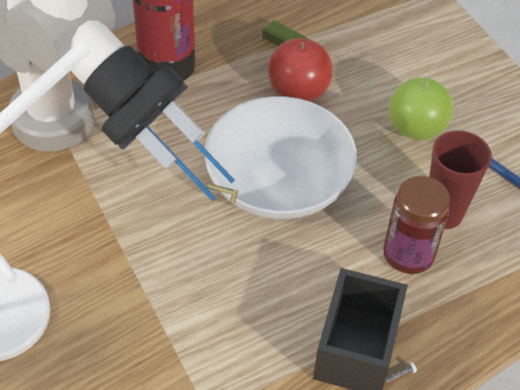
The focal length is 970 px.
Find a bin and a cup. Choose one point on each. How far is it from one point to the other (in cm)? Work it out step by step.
Bin: at (359, 331), depth ≈ 106.7 cm
Cup: at (460, 159), depth ≈ 113.1 cm
Offset across the image ≈ 22.7 cm
Depth offset = 113.1 - 106.7 = 6.4 cm
Straight-line distance = √(offset across the image² + depth offset²) = √(22.7² + 6.4²) = 23.6 cm
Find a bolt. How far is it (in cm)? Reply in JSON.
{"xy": [403, 371], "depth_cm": 103.4}
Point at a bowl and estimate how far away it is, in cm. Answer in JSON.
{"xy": [282, 156], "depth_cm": 121.6}
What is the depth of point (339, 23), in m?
1.37
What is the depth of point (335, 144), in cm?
120.3
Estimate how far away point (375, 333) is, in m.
1.07
